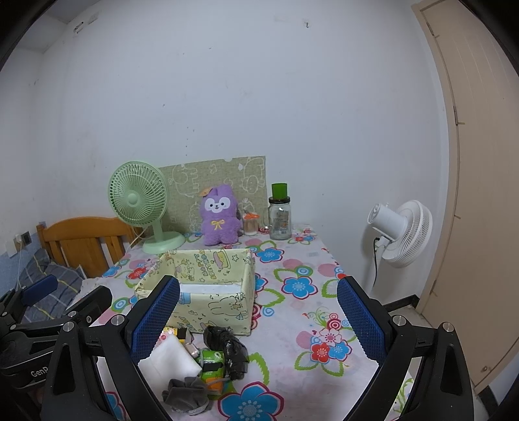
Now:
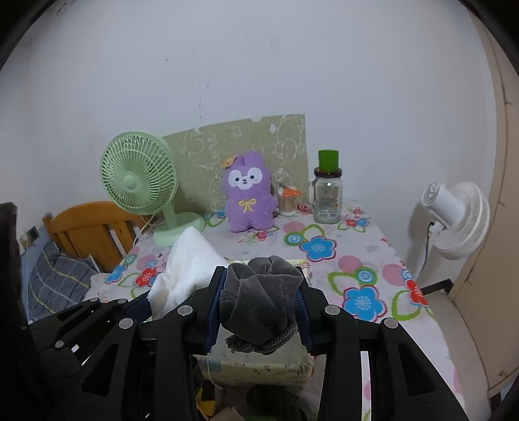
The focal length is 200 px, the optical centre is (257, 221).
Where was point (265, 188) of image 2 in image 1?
[232, 212]
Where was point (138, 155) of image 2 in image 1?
[141, 179]
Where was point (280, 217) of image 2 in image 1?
[244, 236]
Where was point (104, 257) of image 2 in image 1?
[93, 268]
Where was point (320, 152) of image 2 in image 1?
[273, 185]
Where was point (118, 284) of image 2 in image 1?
[114, 277]
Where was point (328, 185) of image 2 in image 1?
[280, 209]
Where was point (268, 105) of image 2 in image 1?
[237, 148]
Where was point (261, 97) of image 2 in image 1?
[232, 142]
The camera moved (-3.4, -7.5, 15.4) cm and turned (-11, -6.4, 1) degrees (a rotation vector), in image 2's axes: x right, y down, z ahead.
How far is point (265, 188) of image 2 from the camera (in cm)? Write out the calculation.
Match in image 1: (232, 212)
Lens distortion: small
With the camera's turn undone = (232, 212) rotated by (11, 6.4, -1) degrees = (254, 173)
Parallax in y = 173 − 188 = -15 px
Pixels from centre = 173 − 221 = -48 px
Depth = (focal length × move down − pixels from centre × move ahead) ÷ parallax = (200 × (-7.5) − (-48) × 15.4) ÷ (-15) = (-1500 − (-739.2)) ÷ (-15) = -760.8 ÷ (-15) = 50.7 cm
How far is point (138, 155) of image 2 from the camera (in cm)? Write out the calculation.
Match in image 1: (141, 179)
Lens distortion: too large to triangulate
Depth by eye ≈ 35.6 cm
